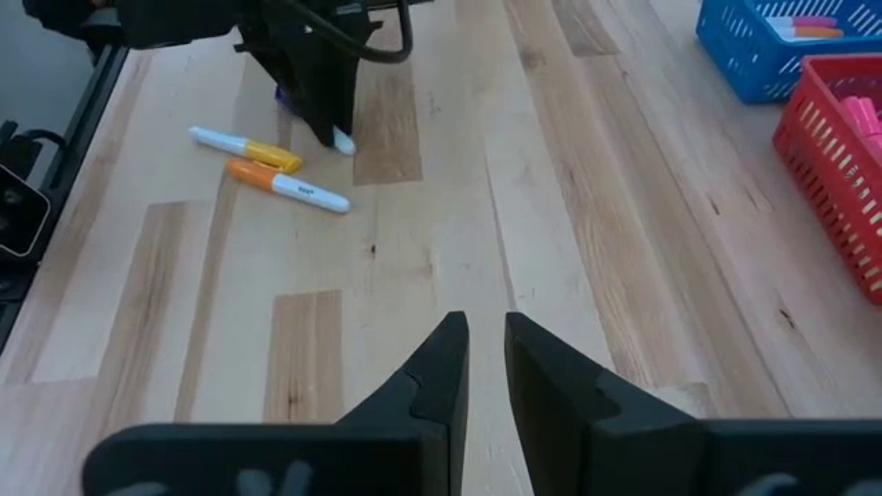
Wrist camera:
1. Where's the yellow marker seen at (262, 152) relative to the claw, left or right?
left
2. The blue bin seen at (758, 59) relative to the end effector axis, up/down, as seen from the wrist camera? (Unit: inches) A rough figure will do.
up: 3
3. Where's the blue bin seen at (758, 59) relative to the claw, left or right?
right
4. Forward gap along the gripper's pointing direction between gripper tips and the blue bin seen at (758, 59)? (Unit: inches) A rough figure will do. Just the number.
9
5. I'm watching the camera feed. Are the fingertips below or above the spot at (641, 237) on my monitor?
below
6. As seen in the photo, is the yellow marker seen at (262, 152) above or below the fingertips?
above
